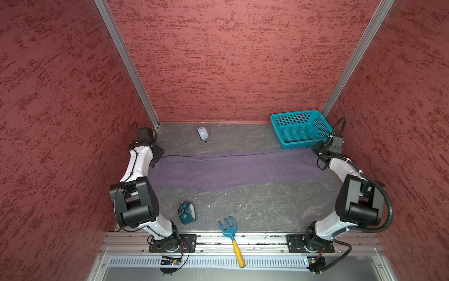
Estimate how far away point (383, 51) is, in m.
0.754
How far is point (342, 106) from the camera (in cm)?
102.3
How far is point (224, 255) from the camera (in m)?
0.729
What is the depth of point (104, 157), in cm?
76.1
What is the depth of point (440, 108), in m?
0.545
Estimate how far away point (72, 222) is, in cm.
60.4
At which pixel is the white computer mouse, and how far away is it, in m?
(202, 131), 1.080 m
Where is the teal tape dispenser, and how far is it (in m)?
(187, 214), 0.764 m
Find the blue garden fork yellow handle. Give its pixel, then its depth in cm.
(230, 232), 76.6 cm
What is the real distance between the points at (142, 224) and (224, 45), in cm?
82.8
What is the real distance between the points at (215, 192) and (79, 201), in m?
0.563
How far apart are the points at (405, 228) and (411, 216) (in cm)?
6.1
